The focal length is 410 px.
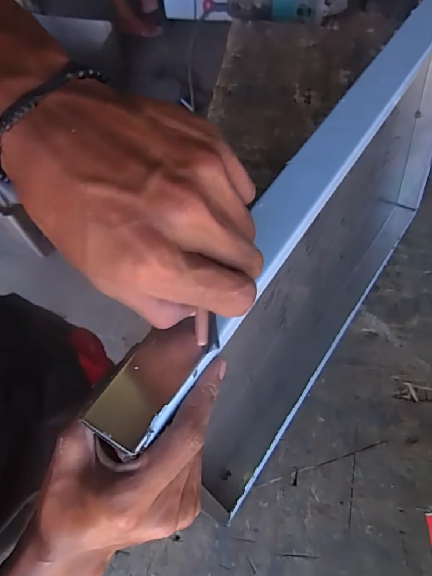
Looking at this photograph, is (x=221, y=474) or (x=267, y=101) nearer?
(x=221, y=474)

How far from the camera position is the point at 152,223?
16.6 centimetres

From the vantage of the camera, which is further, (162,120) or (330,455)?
(330,455)

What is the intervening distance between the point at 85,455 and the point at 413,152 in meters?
0.62

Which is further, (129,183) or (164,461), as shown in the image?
(164,461)

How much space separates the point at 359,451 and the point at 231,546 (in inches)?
7.67

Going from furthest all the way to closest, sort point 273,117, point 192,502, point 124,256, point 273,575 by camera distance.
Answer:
point 273,117, point 273,575, point 192,502, point 124,256

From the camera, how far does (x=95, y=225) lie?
0.17 meters

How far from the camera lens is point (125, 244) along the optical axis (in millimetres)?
164

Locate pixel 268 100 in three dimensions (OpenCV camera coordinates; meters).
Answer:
(0.110, -0.382, 0.863)

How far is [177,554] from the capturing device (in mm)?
452

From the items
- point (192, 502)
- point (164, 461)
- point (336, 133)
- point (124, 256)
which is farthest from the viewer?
point (336, 133)

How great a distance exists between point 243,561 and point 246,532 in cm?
3.0

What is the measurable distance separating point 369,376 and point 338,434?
9.4cm

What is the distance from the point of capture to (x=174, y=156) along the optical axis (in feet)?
0.58

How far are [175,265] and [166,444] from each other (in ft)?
0.31

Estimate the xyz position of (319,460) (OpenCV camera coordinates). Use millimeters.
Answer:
(131, 218, 498)

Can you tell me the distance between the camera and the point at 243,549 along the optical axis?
454 millimetres

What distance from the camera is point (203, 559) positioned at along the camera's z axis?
449mm

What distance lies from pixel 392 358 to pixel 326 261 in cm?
18.4

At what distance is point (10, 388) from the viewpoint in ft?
1.20

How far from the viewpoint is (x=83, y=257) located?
181mm

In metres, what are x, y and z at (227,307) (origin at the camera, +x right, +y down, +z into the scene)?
(0.005, 0.009, 0.185)
